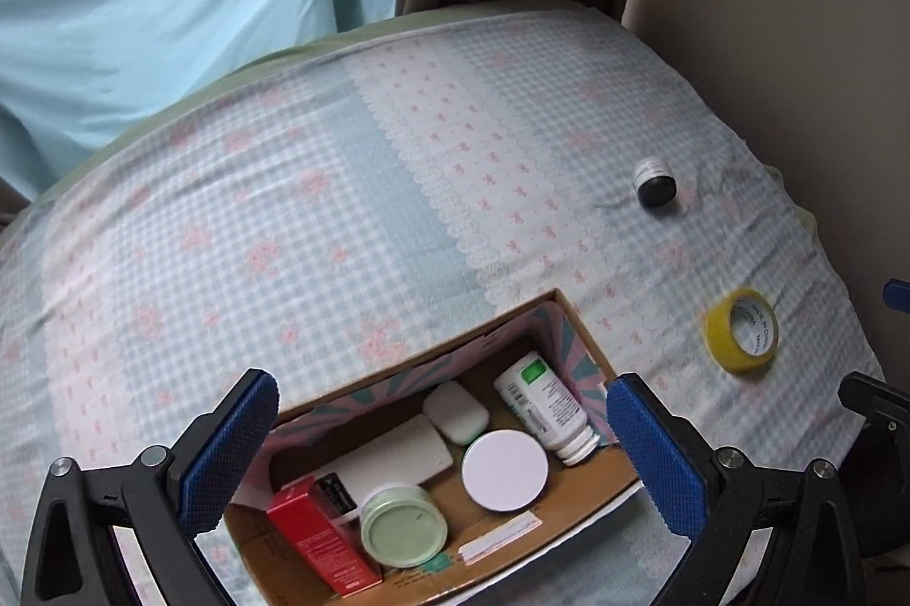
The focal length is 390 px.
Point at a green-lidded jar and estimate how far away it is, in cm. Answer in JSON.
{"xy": [403, 525], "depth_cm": 25.5}
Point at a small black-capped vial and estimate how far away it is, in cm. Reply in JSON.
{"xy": [656, 183], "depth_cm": 42.2}
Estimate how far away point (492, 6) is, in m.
0.644
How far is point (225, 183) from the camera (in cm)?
44.7
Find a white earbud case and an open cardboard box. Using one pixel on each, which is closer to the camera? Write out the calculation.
White earbud case: pixel (456, 412), depth ~ 32.8 cm
Open cardboard box: pixel (381, 598), depth ~ 21.0 cm
Comparison: 21.0 < 32.8
Closer to the camera: open cardboard box
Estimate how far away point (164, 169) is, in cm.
45.4
